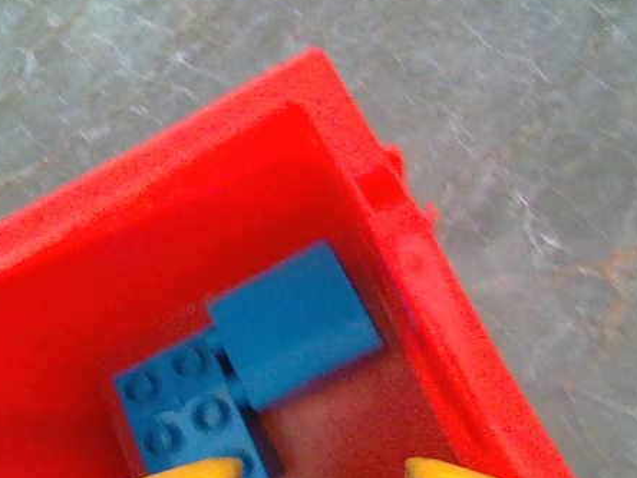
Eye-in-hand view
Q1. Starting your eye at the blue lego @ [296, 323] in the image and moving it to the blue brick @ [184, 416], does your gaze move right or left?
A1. left

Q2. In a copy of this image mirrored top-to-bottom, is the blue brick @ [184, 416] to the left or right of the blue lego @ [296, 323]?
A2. left

